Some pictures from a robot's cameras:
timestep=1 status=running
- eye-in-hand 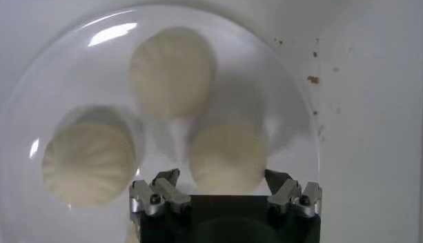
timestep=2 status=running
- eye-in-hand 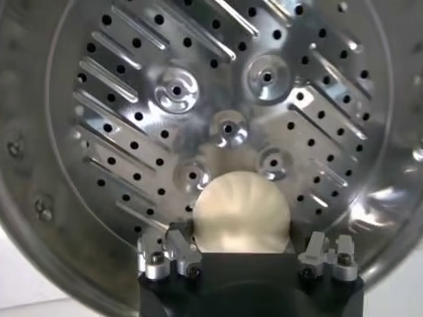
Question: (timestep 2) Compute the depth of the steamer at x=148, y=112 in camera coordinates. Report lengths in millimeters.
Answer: 233 mm

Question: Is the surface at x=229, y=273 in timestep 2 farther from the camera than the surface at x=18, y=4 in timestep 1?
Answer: no

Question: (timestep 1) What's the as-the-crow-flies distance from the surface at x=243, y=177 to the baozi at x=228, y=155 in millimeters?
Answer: 28 mm

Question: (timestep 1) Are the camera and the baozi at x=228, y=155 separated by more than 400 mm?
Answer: no

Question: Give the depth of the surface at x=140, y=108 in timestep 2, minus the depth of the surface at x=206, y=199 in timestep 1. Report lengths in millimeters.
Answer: 71 mm

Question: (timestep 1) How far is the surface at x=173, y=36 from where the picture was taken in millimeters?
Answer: 229 mm

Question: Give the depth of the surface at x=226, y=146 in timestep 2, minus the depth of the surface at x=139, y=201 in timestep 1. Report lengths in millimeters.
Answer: 92 mm

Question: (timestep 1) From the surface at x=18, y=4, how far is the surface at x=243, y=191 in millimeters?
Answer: 295 mm

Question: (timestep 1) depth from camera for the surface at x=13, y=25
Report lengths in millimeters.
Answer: 227 mm

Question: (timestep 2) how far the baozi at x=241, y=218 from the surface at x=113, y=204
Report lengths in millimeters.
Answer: 115 mm

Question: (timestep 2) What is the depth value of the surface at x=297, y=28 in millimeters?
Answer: 214 mm

